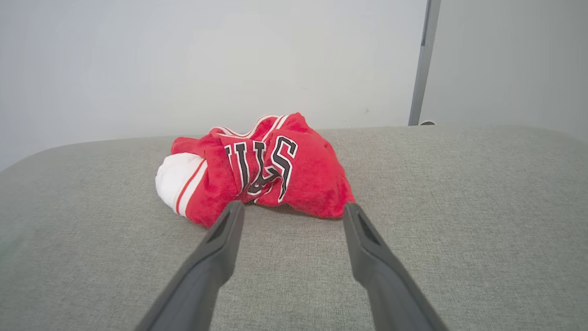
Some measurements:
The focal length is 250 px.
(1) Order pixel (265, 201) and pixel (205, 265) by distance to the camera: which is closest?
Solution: pixel (205, 265)
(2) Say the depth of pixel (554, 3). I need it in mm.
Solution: 474 mm
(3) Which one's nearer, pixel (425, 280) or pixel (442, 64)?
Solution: pixel (425, 280)
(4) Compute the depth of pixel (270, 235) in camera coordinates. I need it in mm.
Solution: 242 mm
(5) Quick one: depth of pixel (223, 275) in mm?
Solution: 83 mm
